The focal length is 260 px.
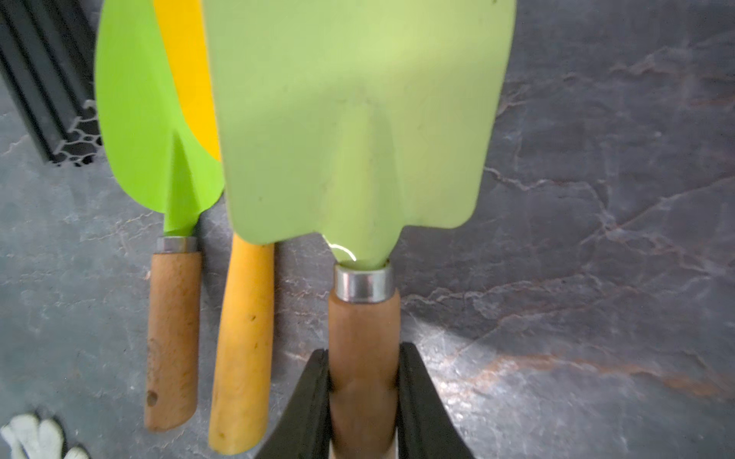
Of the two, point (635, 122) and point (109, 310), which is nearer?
point (635, 122)

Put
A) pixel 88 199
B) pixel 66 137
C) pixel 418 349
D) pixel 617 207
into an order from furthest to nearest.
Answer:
pixel 88 199 > pixel 66 137 > pixel 418 349 > pixel 617 207

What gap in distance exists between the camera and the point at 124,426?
0.200 meters

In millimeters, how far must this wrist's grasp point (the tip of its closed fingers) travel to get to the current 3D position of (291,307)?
55

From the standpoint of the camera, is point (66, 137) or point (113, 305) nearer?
point (66, 137)

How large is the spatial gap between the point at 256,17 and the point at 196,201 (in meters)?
0.113

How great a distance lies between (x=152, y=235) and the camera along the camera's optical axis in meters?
0.161

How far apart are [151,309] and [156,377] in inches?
1.22

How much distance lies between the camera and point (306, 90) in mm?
63

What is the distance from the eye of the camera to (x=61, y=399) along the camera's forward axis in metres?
0.228

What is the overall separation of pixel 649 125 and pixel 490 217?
0.052 meters

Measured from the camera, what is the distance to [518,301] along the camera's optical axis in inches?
3.87

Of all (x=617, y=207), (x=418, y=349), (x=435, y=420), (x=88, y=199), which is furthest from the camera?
(x=88, y=199)

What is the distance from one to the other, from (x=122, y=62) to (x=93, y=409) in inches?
10.07

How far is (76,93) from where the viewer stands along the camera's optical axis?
13.8 cm

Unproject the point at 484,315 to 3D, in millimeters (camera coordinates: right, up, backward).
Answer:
(49, -35, -103)

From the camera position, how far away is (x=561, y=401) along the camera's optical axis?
98mm

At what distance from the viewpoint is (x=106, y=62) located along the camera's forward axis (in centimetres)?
12.9

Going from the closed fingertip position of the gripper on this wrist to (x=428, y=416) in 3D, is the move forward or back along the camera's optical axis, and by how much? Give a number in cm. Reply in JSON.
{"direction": "back", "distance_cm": 3.0}

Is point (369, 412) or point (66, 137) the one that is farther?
point (66, 137)

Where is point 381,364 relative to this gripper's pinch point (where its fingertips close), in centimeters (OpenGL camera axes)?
(0.5, 1.4, 2.4)

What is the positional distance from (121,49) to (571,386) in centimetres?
24.2

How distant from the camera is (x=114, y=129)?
0.453 ft

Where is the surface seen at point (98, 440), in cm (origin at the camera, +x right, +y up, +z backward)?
(-22.0, -17.0, -21.6)

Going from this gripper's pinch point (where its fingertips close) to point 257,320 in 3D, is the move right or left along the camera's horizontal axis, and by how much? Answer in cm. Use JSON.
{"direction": "left", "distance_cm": 4.7}

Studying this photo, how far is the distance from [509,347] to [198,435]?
0.667 ft

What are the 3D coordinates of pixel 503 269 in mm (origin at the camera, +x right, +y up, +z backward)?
(54, -17, -98)
